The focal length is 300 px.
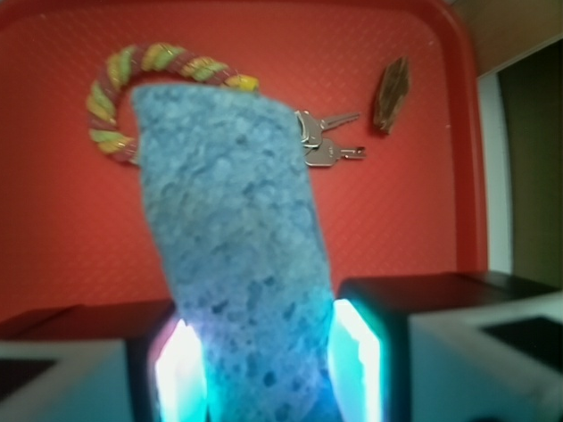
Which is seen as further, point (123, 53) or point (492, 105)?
point (492, 105)

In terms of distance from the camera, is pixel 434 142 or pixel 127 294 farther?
pixel 434 142

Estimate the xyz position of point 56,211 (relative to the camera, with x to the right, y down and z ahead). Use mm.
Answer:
(-164, 0, 199)

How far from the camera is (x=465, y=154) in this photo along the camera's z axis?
0.24 m

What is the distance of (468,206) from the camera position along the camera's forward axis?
0.24 m

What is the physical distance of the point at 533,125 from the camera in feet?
0.78

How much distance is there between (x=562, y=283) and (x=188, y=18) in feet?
1.18

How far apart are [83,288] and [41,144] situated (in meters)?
0.11

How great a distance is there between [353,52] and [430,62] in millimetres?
68

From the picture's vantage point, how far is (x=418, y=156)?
0.24 metres

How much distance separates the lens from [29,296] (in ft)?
0.64

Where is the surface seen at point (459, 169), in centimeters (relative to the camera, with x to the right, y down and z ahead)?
(14.6, -3.4, 24.2)

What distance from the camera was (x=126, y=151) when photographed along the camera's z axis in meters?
0.19

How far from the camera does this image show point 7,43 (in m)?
0.20

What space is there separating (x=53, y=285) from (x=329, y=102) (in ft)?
0.82

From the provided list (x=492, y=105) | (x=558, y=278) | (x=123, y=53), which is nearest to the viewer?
(x=123, y=53)

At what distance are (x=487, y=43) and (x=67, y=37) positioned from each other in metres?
0.33

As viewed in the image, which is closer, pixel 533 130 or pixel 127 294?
pixel 127 294

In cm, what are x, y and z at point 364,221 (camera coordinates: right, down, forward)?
(6.4, 0.8, 23.1)

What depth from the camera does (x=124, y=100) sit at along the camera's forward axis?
20.5 centimetres

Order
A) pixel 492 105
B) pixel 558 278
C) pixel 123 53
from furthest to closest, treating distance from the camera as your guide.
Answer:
1. pixel 492 105
2. pixel 558 278
3. pixel 123 53

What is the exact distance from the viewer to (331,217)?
227 mm

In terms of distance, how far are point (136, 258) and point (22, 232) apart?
8.8 centimetres
